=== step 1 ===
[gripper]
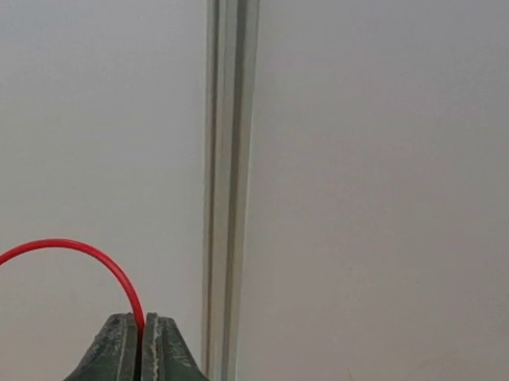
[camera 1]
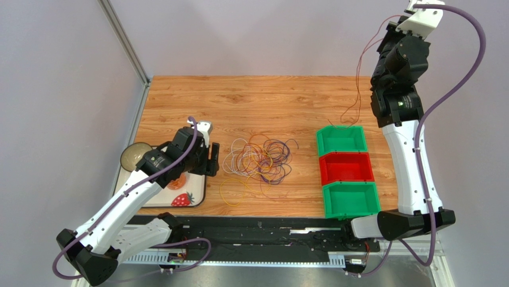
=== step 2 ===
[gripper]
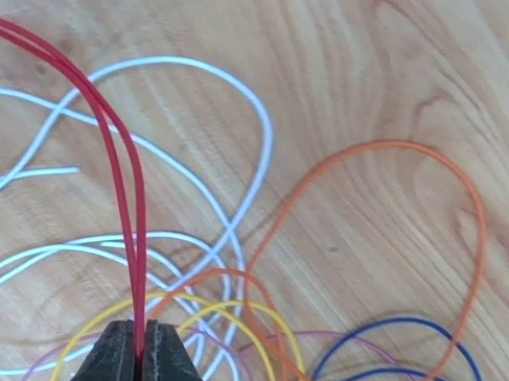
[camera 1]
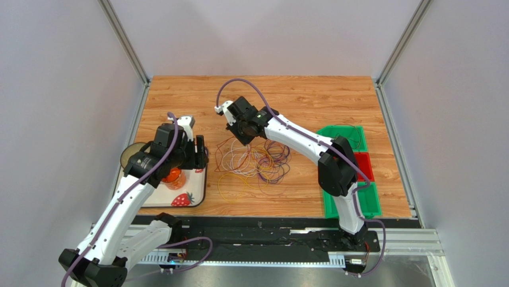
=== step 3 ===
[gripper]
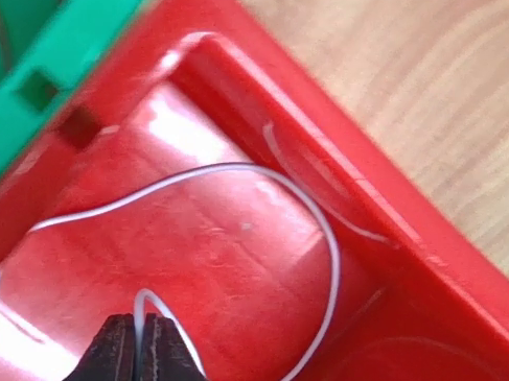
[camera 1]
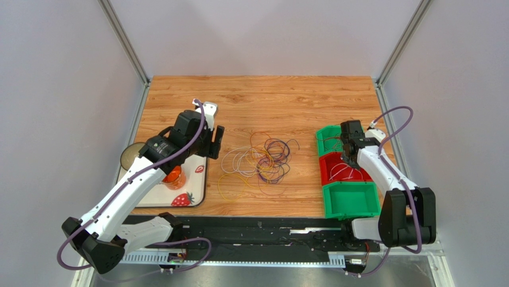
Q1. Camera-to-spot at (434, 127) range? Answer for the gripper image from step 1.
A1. About 0.435 m

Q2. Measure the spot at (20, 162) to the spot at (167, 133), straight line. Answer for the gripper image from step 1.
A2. About 0.131 m

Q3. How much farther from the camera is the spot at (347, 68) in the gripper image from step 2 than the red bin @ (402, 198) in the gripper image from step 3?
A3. 0.121 m

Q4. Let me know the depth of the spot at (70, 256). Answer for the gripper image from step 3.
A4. About 0.196 m

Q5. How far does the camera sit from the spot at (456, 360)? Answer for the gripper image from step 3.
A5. About 0.172 m

